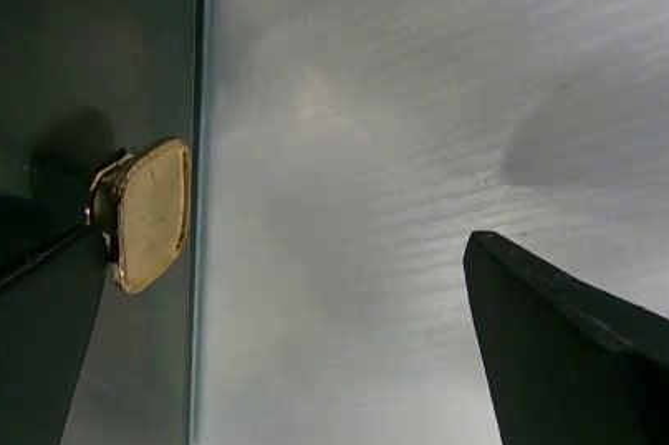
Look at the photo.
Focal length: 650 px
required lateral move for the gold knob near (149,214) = Left.
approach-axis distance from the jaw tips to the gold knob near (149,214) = 1.2 cm.
